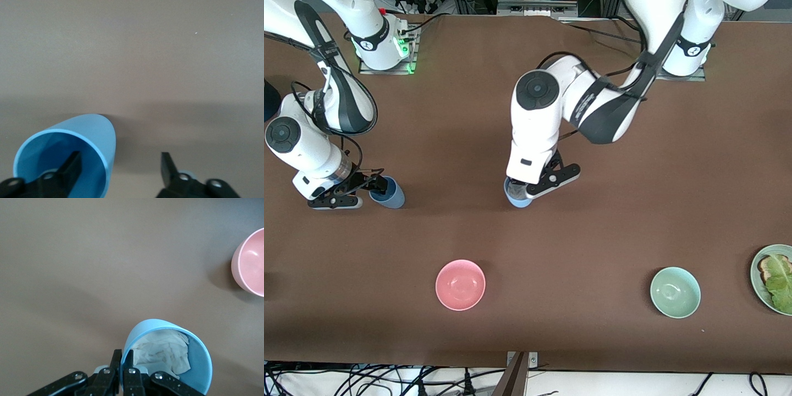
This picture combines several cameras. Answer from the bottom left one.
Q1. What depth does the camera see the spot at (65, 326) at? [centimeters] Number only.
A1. 35

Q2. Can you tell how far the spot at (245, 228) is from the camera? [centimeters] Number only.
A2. 35

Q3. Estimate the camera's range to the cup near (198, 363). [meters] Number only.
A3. 0.16

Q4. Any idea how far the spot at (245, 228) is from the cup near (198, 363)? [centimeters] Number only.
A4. 34

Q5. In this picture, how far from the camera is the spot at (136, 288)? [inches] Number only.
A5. 14

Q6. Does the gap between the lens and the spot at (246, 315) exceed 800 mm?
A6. no

